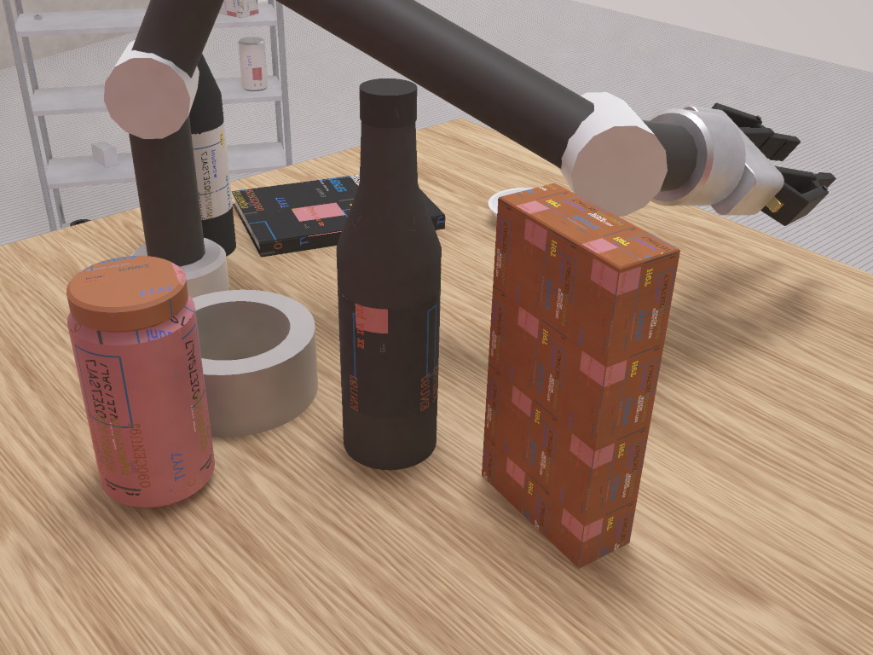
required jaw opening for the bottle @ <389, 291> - 5.8 cm
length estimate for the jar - 14.4 cm
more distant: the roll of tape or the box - the roll of tape
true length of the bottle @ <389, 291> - 23.4 cm
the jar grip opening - 6.4 cm
